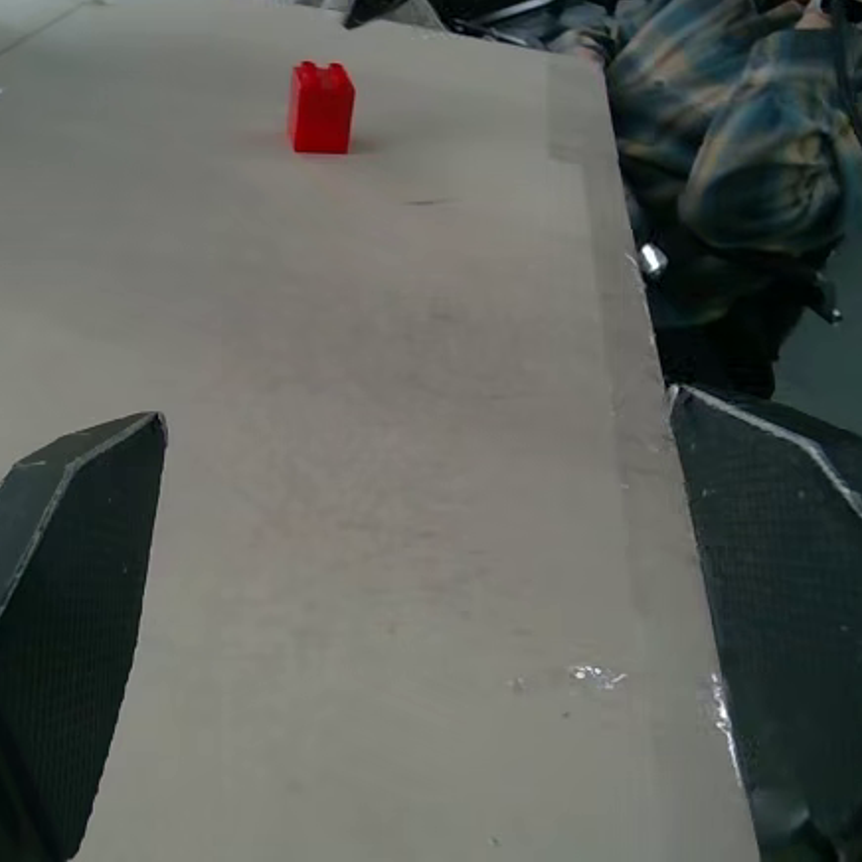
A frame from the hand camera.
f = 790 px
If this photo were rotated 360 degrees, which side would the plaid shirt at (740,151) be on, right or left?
Right.

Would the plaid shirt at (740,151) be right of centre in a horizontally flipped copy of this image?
No.

